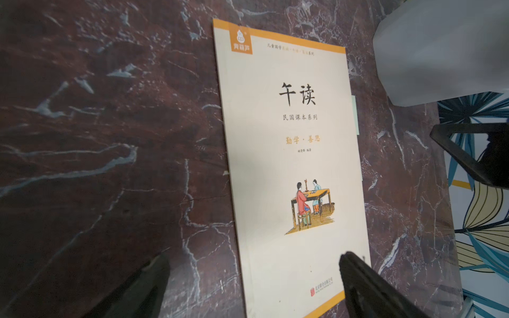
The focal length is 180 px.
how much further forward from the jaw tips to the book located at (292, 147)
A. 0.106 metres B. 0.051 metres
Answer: A. 0.106 metres
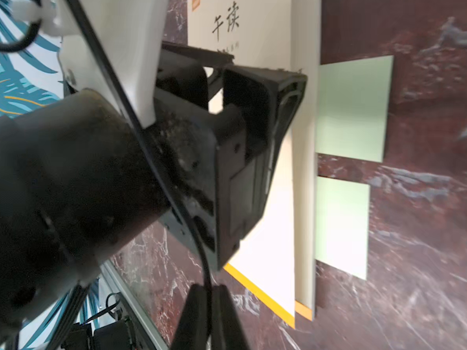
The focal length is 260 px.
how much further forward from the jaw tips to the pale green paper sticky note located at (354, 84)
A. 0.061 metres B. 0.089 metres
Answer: B. 0.089 metres
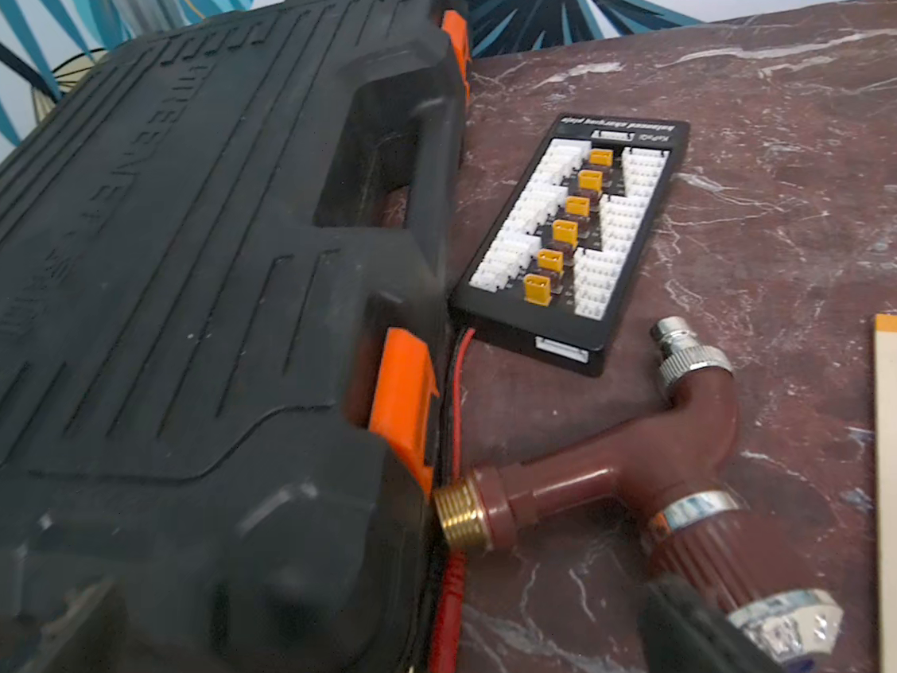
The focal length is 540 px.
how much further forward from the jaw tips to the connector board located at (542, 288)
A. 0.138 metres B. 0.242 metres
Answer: A. 0.138 metres
